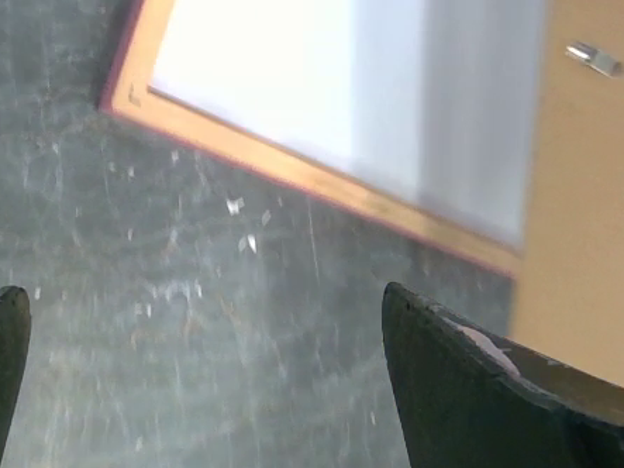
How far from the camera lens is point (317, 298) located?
0.387 metres

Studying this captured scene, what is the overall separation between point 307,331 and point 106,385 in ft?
0.428

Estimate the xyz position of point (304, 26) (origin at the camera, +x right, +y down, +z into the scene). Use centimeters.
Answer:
(-0.5, -12.0, 35.4)

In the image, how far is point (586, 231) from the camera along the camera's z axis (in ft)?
0.969

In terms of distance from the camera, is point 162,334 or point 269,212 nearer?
point 162,334

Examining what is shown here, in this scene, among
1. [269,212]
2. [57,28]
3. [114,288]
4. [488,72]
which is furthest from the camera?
[488,72]

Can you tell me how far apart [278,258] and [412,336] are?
240 mm

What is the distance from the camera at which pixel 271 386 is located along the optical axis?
373 mm

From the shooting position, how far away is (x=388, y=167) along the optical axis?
403mm

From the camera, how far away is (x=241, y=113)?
0.333 metres

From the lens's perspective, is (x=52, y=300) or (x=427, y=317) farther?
(x=52, y=300)

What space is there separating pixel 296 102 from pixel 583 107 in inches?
5.72

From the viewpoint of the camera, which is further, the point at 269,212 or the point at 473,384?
the point at 269,212

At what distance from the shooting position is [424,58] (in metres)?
0.414

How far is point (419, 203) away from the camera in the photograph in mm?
424

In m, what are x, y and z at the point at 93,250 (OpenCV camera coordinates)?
(-0.111, 0.008, 0.298)

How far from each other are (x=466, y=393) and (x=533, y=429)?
0.80 inches

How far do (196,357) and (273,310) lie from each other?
0.056m

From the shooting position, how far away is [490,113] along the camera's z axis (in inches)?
18.09

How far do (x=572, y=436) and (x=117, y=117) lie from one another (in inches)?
10.63

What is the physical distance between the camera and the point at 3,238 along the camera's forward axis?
27.1cm

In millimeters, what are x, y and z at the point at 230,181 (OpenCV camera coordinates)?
(-47, -30, 341)

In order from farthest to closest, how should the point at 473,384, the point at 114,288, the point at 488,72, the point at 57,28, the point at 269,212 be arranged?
the point at 488,72
the point at 269,212
the point at 114,288
the point at 57,28
the point at 473,384
